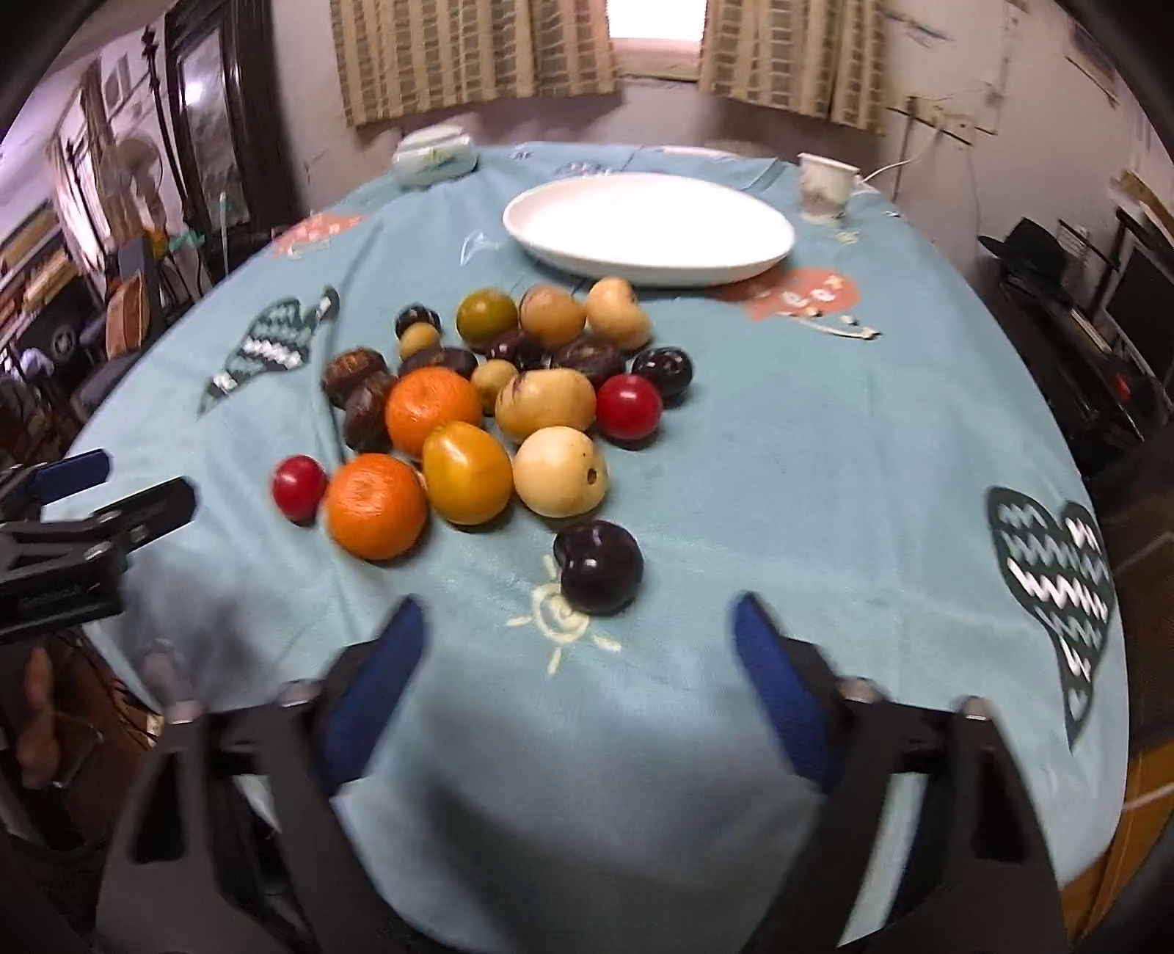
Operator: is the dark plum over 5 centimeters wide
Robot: no
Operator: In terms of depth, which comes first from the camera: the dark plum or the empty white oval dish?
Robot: the dark plum
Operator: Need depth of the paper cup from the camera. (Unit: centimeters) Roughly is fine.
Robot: 37 centimeters
